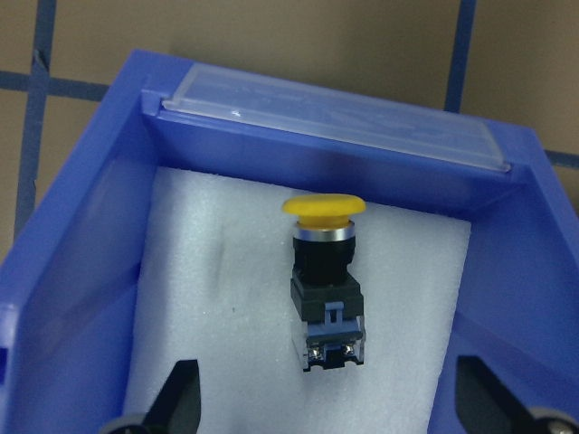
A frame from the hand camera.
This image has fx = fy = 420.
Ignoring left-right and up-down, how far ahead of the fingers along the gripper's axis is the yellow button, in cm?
3.1 centimetres
